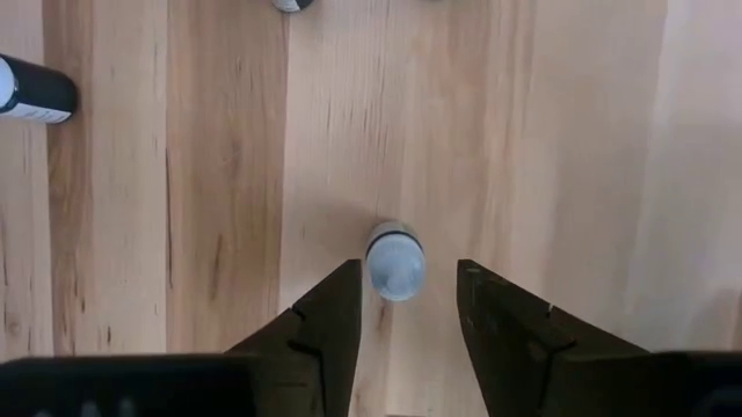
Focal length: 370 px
I need to know whether the small bottle located at (395,260) is less than 0.8 inches from the hand's fingertips.
(A) Yes (B) No
A
